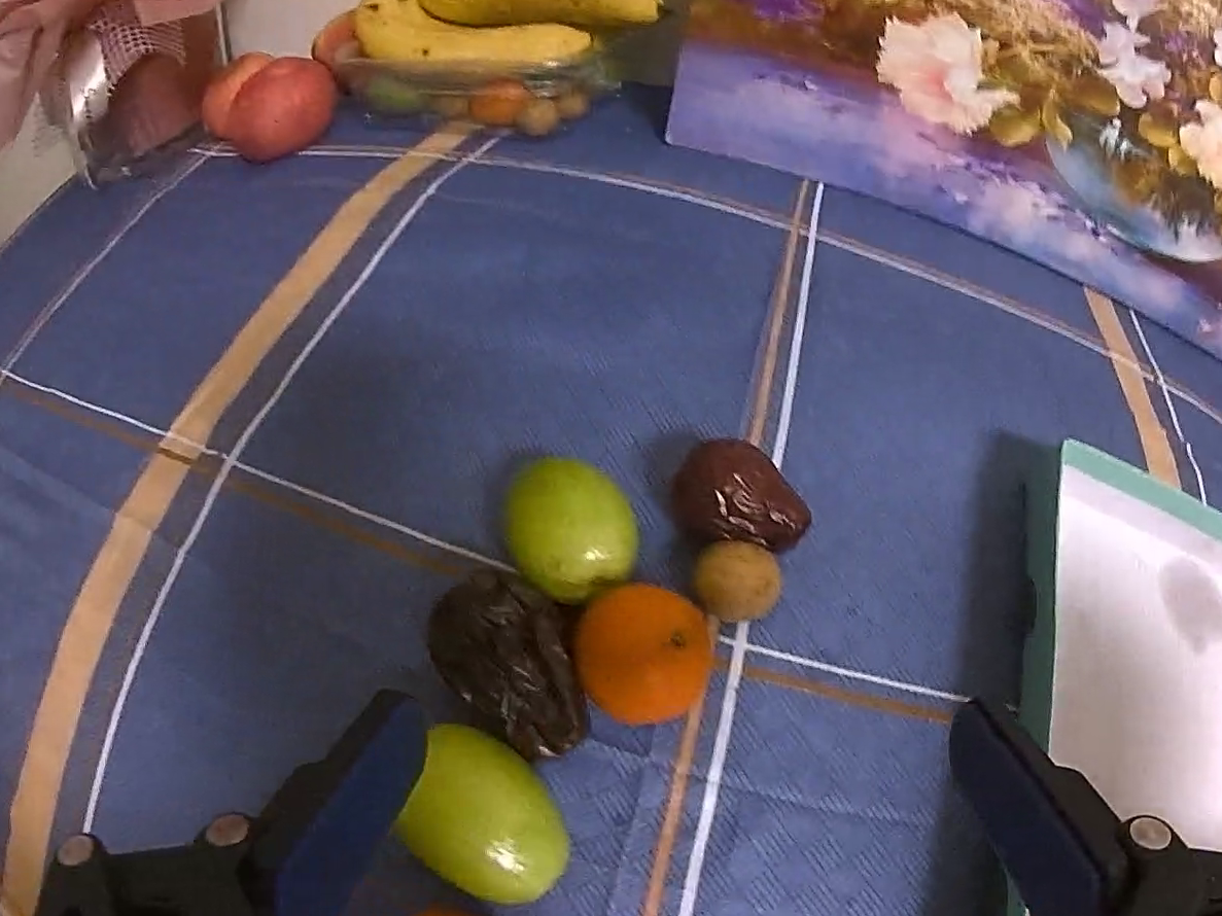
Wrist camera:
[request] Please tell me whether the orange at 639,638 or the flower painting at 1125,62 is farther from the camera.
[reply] the flower painting
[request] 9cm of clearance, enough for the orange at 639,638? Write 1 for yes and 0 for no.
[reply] 1
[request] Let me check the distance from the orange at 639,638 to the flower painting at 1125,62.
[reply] roughly 41.2cm
